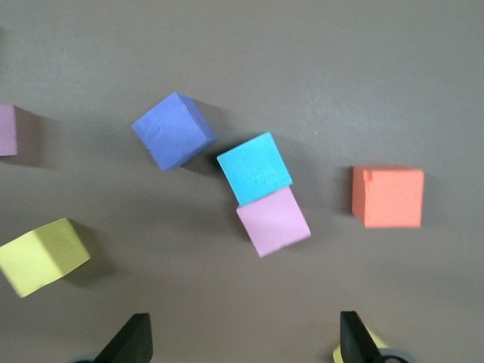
| fingertip-to-yellow block at (41, 256) distance | 0.316 metres. |
| the purple block at (274, 222) above/below tool axis (wrist cam) | 0.014 metres up. |
| Vertical direction from the gripper axis to the orange block at (386, 191) in wrist view | Up. |
| the orange block at (386, 191) approach-axis distance ahead of gripper | 0.172 metres. |
